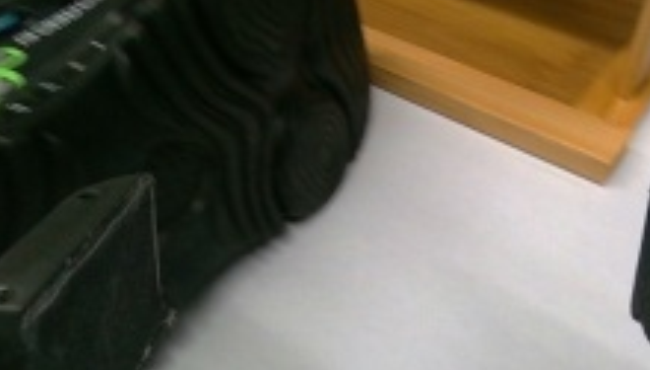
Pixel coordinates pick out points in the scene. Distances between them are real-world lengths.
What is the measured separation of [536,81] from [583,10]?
5.6cm

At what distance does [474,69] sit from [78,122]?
0.498ft

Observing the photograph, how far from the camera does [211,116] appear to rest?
0.160 m

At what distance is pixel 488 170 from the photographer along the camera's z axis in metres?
0.214

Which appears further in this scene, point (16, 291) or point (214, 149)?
point (214, 149)

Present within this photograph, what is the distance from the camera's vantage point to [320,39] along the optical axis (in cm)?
18.8

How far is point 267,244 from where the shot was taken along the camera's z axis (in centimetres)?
19.8

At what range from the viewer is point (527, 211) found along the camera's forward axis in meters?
0.202

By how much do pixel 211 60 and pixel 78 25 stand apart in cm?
3.4

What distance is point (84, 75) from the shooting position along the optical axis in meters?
0.134

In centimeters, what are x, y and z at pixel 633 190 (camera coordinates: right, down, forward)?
(9.9, 0.2, 20.5)

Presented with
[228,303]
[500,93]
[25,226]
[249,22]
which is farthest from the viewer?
[500,93]

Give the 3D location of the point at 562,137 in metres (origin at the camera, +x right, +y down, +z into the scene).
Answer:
(0.078, -0.016, 0.210)

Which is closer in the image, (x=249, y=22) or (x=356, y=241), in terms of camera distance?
(x=249, y=22)

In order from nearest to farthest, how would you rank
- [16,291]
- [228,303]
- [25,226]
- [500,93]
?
[16,291]
[25,226]
[228,303]
[500,93]

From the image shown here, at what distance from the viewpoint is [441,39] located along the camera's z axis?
0.849ft

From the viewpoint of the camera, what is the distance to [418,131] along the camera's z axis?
22.9cm

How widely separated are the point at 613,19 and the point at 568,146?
0.289 feet

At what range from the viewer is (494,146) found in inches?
8.74

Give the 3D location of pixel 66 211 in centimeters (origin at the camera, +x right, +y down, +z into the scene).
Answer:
(-3.3, 0.3, 8.3)

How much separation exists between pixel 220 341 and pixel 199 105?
0.214ft

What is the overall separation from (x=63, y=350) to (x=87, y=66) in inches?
3.27

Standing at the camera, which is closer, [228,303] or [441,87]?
[228,303]
